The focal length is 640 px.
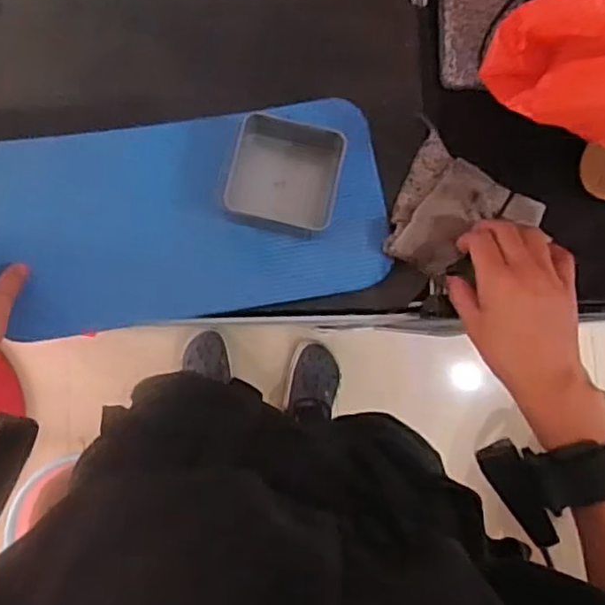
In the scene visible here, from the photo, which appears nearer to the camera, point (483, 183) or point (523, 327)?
point (523, 327)

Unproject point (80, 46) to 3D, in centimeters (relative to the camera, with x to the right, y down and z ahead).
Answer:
(-20.6, -23.7, 55.8)

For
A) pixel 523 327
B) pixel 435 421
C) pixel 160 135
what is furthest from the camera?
pixel 435 421

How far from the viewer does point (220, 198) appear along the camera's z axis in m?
0.537

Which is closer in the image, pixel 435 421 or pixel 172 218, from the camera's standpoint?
pixel 172 218

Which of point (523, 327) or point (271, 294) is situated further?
point (271, 294)

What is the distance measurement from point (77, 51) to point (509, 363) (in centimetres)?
45.6

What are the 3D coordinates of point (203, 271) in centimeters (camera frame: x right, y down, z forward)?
(-8.5, -2.7, 54.7)

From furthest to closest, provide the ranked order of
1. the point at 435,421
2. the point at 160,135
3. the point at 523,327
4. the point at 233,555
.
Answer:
1. the point at 435,421
2. the point at 160,135
3. the point at 523,327
4. the point at 233,555

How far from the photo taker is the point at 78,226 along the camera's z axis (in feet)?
1.706

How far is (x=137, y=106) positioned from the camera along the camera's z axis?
586 mm

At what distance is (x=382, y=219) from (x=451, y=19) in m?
0.194

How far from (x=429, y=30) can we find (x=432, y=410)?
3.045ft

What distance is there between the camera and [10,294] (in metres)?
0.462

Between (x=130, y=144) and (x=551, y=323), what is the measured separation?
1.161 ft

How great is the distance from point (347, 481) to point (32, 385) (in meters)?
1.126

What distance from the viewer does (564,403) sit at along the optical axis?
0.460 m

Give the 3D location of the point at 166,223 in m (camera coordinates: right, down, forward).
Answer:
(-0.116, -0.068, 0.536)

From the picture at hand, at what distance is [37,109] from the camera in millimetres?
553

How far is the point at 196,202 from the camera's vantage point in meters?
0.535

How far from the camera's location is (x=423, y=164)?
0.554m

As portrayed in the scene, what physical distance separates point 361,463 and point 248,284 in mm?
170

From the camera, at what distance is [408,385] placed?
139.5 cm
